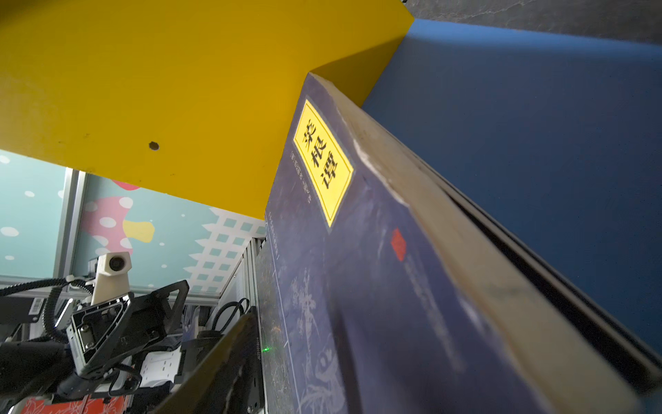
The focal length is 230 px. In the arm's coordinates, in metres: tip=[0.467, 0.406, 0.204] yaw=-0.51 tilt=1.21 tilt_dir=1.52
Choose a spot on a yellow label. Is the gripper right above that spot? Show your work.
Yellow label: at (329, 168)
Where the gripper would land: (332, 330)
Gap right in the image ≈ 0.014 m
Gap up in the image ≈ 0.066 m
Image right, in the arm's axes = (cos(yaw), sin(yaw)) = (cos(-0.51), sin(-0.51)) = (0.873, -0.488)
Image up, in the arm's axes = (-sin(yaw), cos(yaw)) = (0.488, 0.873)
Move = gap right × image right + gap up × image up = 0.014 × (0.873, -0.488) + 0.066 × (0.488, 0.873) = (0.044, 0.051) m
Target = tip + move = (0.467, 0.406) + (0.044, 0.051) = (0.511, 0.457) m
Distance to move = √(0.044² + 0.051²) = 0.067 m
Lined up (within 0.02 m)? 0.067 ≥ 0.02, so no
